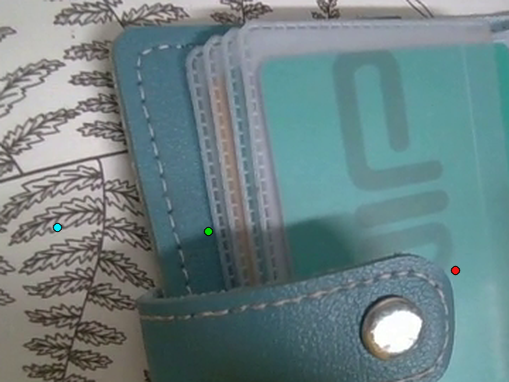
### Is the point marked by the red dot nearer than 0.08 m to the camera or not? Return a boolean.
false

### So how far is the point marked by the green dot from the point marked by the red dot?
The straight-line distance between the point marked by the green dot and the point marked by the red dot is 0.049 m.

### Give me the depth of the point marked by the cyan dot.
Seen from the camera, the point marked by the cyan dot lies at a depth of 0.087 m.

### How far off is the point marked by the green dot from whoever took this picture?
The point marked by the green dot appears at a camera distance of 0.088 m.

